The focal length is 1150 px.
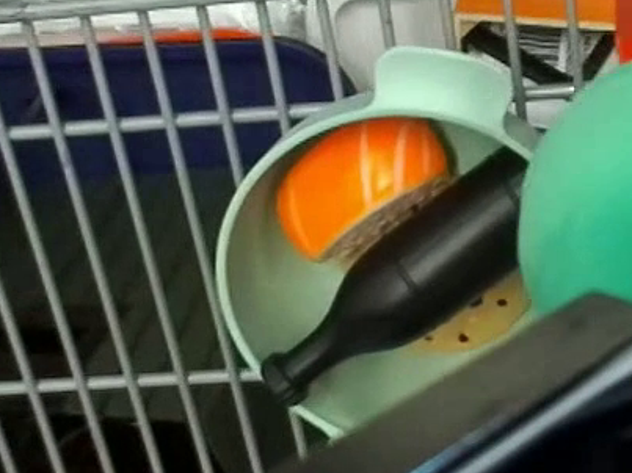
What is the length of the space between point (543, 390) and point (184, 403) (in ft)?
1.217

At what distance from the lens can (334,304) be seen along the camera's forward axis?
359 millimetres

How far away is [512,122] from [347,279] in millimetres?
73

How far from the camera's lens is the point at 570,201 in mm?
178

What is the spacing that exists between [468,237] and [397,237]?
0.022 meters

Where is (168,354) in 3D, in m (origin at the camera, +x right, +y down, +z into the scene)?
(-0.055, 0.046, 0.478)

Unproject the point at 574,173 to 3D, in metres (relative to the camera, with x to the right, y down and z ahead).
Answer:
(0.040, -0.010, 0.178)

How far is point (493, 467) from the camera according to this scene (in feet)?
0.339

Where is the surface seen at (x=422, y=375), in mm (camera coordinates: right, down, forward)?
(36, 47, 393)

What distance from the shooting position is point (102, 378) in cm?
46.5

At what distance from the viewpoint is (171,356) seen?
44.8 centimetres

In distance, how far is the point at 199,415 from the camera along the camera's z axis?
1.549ft

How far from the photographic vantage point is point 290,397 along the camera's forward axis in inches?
14.23

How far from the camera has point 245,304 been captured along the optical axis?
370 mm

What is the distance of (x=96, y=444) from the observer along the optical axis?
1.549 feet
